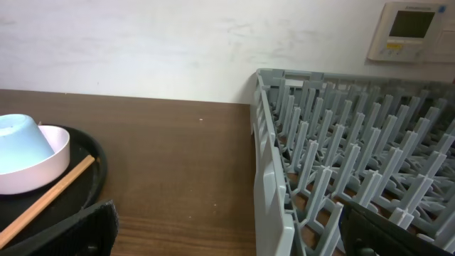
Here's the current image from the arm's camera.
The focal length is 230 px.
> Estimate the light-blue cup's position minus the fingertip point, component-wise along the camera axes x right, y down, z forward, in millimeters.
(-265, -5, 209)
